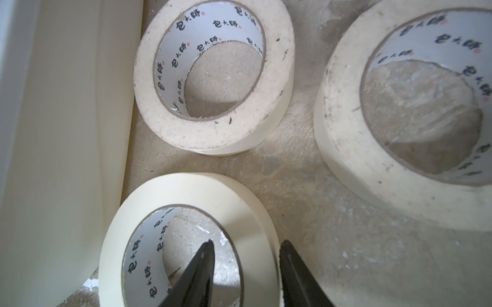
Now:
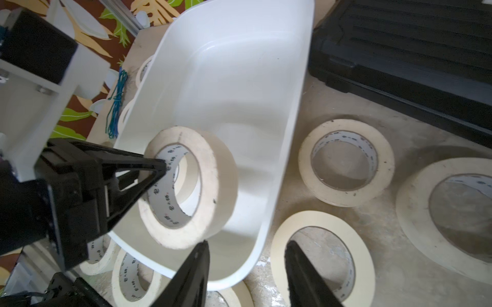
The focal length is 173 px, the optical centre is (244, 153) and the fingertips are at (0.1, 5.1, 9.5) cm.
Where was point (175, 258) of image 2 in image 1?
out of view
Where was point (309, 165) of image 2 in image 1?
[150, 87]
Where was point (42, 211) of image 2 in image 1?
out of view
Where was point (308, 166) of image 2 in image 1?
[149, 90]
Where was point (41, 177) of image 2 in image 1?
out of view
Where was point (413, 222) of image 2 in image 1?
[337, 144]
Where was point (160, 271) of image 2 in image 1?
out of view
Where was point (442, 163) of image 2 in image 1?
[377, 8]
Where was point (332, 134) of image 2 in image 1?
[190, 19]
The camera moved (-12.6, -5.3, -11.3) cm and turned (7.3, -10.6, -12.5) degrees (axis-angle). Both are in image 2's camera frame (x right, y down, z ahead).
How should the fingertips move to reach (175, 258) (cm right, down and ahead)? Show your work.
In image 1: out of view, so can't triangulate
Depth ~ 24.8 cm
Right of the camera ~ -10.0 cm
Down from the camera ~ 14.2 cm
Offset = (right, down, depth) - fingertips = (-10.0, 14.2, 24.8) - (0.1, 5.1, 9.5) = (-10.1, 9.1, 15.3) cm
Between the fingers? no
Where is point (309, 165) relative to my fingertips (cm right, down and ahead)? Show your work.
In image 1: (150, 87)
Lens distortion: small
Corrected for the turn = (150, 87) rotated by (-7.3, 10.6, 12.5) degrees = (203, 101)
Parallax in x = 203 - 309 = -106 px
Pixels from centre = 203 - 244 = -41 px
Depth = (focal length * move right - pixels from centre * move ahead) / parallax = (173 * (-12.6) - (-41) * (-11.3)) / (-106) = (-2179.8 - 463.3) / (-106) = -2643.1 / (-106) = 24.9 cm
Right of the camera = (x - centre x) * depth / focal length = (309 - 244) * 24.9 / 173 = 9.4 cm
Down from the camera = (y - centre y) * depth / focal length = (165 - 153) * 24.9 / 173 = 1.7 cm
Offset = (right, down, depth) - fingertips = (9.4, 1.7, 24.9) - (0.1, 5.1, 9.5) = (9.3, -3.4, 15.4) cm
Between the fingers? no
